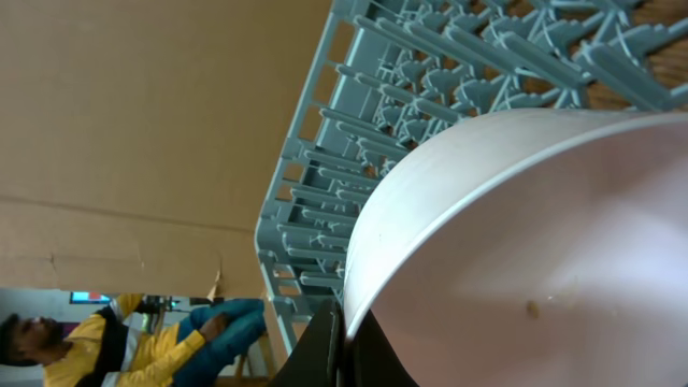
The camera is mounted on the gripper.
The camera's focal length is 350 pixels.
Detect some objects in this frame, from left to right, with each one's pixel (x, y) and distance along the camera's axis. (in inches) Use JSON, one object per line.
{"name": "cardboard box", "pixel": [141, 143], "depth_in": 18.9}
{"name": "gray plastic dish rack", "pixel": [325, 169], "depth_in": 19.2}

